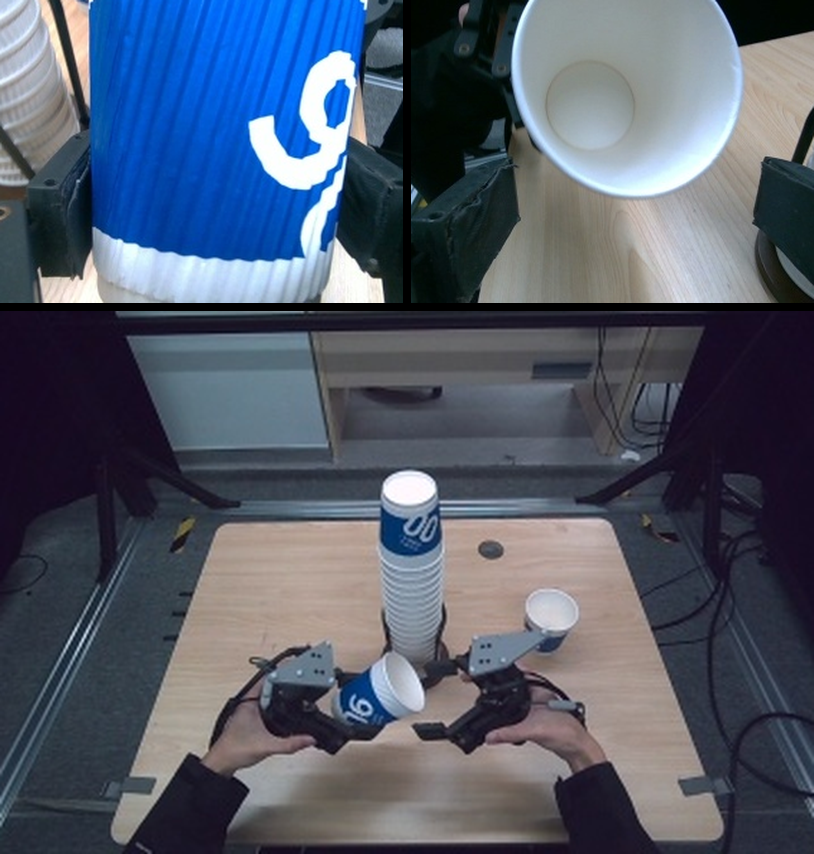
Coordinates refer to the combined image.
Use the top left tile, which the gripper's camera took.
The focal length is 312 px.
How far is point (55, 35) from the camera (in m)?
0.335
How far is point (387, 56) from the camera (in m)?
1.354
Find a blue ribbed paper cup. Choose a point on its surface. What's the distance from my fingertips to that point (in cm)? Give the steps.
Where the fingertips would meet: at (201, 151), depth ≈ 11.4 cm
Blue ribbed paper cup: at (215, 124), depth ≈ 5.7 cm
Forward = object depth − fingertip depth = 5.7 − 11.4 = -5.7 cm
Right of the fingertips ≈ -0.2 cm
Down from the fingertips ≈ -0.9 cm
Straight-line distance = √(forward² + right² + down²) = √((-5.7)² + (-0.2)² + (-0.9)²) = 5.8 cm
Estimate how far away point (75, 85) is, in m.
0.219
